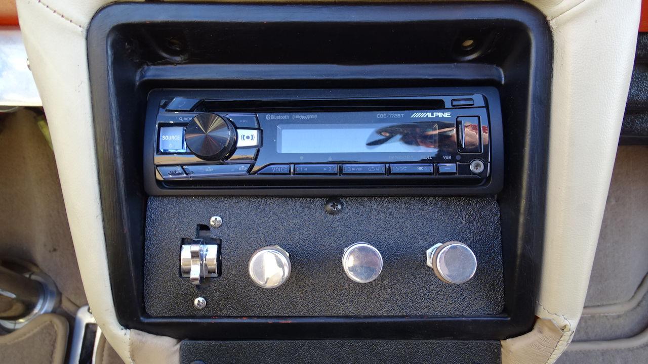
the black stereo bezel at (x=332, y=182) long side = 19 centimetres
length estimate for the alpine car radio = 18 centimetres
